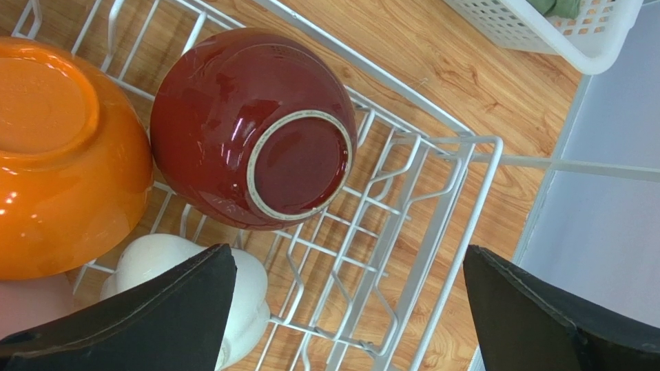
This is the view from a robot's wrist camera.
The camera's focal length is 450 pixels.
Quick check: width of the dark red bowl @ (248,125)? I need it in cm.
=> Looks like 10.6 centimetres.
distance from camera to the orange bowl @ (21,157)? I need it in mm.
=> I'd estimate 168 millimetres.
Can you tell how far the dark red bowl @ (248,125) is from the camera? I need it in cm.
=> It's about 20.8 centimetres away.
